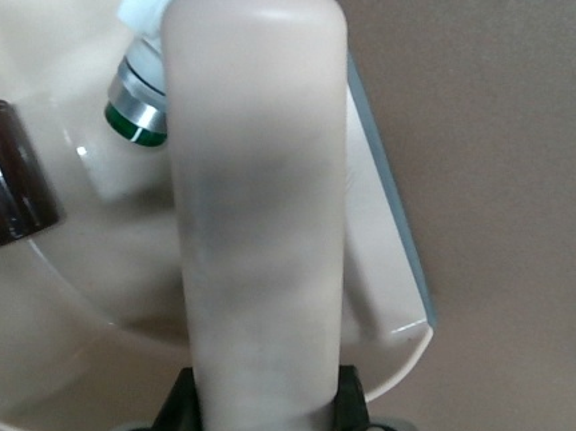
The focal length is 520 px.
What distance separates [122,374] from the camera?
21.2 centimetres

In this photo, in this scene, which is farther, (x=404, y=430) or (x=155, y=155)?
(x=155, y=155)

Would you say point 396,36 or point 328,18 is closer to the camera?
point 328,18

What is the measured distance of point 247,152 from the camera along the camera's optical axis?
0.368ft

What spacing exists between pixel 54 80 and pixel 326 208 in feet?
0.456

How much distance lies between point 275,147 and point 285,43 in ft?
0.072

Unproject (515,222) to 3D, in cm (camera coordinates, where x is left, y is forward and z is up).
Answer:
(-8.2, 18.3, -0.2)

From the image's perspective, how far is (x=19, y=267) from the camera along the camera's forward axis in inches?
8.77

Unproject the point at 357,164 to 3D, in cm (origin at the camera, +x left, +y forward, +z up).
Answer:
(-2.5, 18.8, 1.9)

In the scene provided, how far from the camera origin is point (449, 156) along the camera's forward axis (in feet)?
0.594

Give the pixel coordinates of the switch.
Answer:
[154,84]

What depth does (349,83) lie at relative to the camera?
0.180 m

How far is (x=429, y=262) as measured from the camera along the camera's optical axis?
195 mm

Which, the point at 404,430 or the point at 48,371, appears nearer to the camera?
the point at 404,430

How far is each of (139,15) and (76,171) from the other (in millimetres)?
80

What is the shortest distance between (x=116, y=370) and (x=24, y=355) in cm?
3.6

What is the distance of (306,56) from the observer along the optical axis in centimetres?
11.0

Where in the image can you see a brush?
[259, 218]

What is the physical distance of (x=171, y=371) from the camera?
215mm
